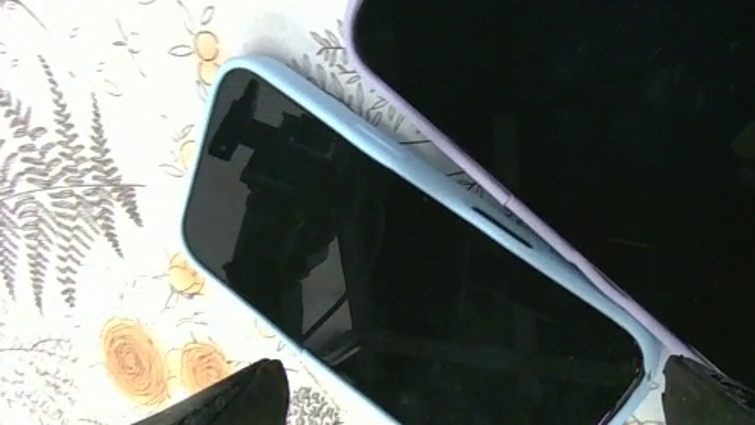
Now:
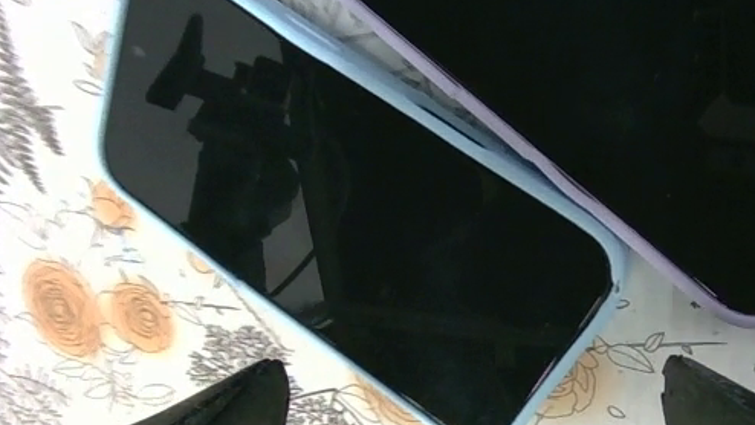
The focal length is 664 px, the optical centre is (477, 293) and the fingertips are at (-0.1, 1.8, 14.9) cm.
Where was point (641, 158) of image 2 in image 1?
[672, 265]
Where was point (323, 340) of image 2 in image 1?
[374, 403]
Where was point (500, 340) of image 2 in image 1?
[542, 416]
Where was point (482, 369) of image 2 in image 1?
out of view
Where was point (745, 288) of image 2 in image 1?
out of view
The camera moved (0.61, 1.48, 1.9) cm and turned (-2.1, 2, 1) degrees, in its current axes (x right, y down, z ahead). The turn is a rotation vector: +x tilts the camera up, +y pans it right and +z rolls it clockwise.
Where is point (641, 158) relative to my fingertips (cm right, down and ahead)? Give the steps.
Match in image 1: (672, 265)
Lens distortion: small
Corrected for the turn = (672, 265) rotated by (2.1, -2, -1) degrees = (647, 238)
Shift in y = 238 − 158 = 80 px
Pixels from centre = 238 − 293 = -55 px
Depth = (focal length × move down − pixels from centre × move ahead) ÷ shift = (664 × 1.48 − (-55) × 1.9) ÷ 80 = (982.72 − (-104.5)) ÷ 80 = 1087.22 ÷ 80 = 13.6 cm
Right of the camera = (x − centre x) × depth ÷ focal length = (641 − 477) × 13.6 ÷ 664 = 3.4 cm
Down from the camera = (y − centre y) × depth ÷ focal length = (158 − 293) × 13.6 ÷ 664 = -2.8 cm
From the fingertips = (right, down, depth) − fingertips = (3.4, -2.8, 13.6) − (-0.1, 1.8, 14.9) = (3.5, -4.6, -1.3) cm
If I closed now, would that point be between the fingertips? no
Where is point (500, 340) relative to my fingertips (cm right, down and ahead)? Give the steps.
Match in image 1: (542, 416)
Lens distortion: small
Corrected for the turn = (542, 416) rotated by (2.1, -2, -1) degrees = (520, 390)
Shift in y = 390 − 340 = 50 px
Pixels from centre = 390 − 293 = 97 px
Depth = (focal length × move down − pixels from centre × move ahead) ÷ shift = (664 × 1.48 − 97 × 1.9) ÷ 50 = (982.72 − 184.3) ÷ 50 = 798.42 ÷ 50 = 16.0 cm
Right of the camera = (x − centre x) × depth ÷ focal length = (500 − 477) × 16.0 ÷ 664 = 0.6 cm
Down from the camera = (y − centre y) × depth ÷ focal length = (340 − 293) × 16.0 ÷ 664 = 1.1 cm
From the fingertips = (right, down, depth) − fingertips = (0.6, 1.1, 16.0) − (-0.1, 1.8, 14.9) = (0.7, -0.7, 1.1) cm
If I closed now, would that point be between the fingertips? maybe
